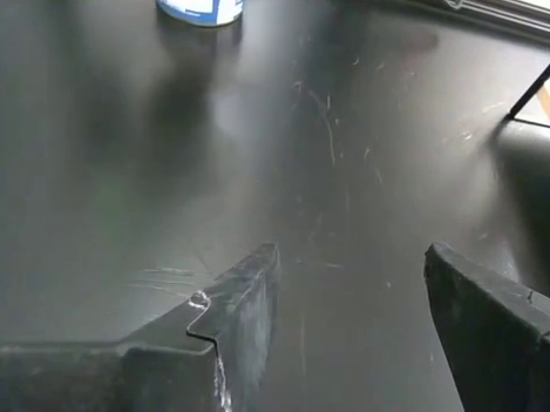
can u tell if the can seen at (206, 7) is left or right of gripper left
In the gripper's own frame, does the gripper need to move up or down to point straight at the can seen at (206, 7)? up
